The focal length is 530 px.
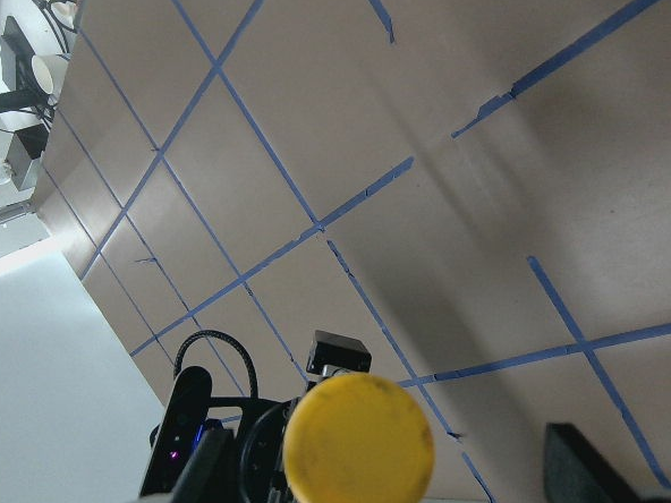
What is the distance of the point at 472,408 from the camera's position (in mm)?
636

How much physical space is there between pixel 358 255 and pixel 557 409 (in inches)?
11.02

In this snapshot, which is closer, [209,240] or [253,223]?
[253,223]

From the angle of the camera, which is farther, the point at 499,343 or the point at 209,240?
the point at 209,240

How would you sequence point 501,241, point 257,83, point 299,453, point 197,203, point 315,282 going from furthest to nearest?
point 197,203
point 315,282
point 257,83
point 501,241
point 299,453

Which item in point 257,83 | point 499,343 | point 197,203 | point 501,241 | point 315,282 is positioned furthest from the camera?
point 197,203

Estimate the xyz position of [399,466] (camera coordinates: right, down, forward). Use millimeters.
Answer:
(17, 57, 139)

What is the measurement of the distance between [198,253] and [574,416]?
0.624m

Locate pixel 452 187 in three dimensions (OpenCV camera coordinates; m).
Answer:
(0.116, -0.063, 0.517)

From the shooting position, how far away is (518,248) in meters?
0.499

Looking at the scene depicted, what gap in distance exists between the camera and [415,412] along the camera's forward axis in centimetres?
14.8

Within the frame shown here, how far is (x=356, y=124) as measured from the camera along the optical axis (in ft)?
1.834

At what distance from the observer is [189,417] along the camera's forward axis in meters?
0.333

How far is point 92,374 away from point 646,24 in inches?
56.13

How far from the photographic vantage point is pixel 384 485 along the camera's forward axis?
0.448 feet

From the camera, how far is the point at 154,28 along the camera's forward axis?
705 millimetres

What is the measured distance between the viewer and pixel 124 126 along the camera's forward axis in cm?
87.0

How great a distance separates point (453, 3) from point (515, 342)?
13.24 inches

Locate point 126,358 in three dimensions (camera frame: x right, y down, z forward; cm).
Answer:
(-56.7, 29.1, 143.9)

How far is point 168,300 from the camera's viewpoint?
1.066 m

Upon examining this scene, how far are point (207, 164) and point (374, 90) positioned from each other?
0.334 meters

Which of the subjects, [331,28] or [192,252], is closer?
[331,28]

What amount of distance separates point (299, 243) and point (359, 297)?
0.366 ft
